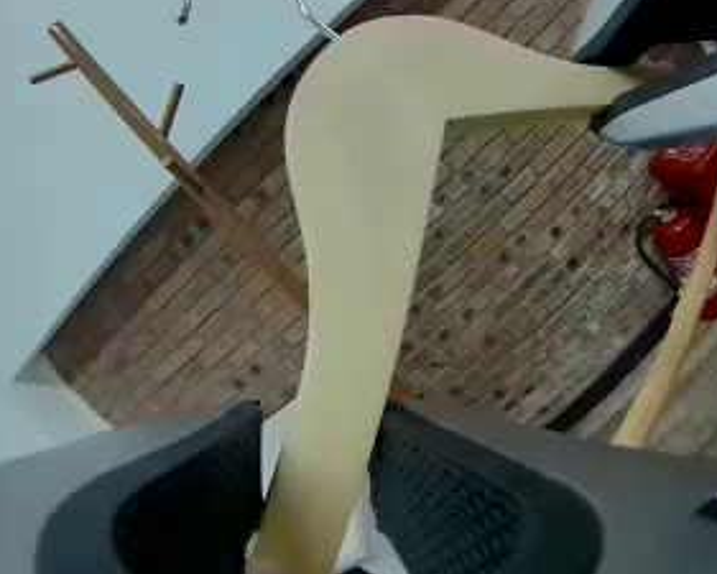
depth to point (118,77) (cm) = 71
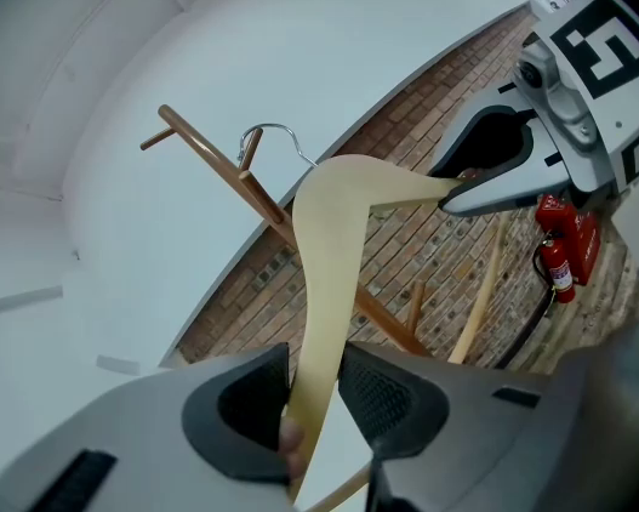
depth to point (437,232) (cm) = 65
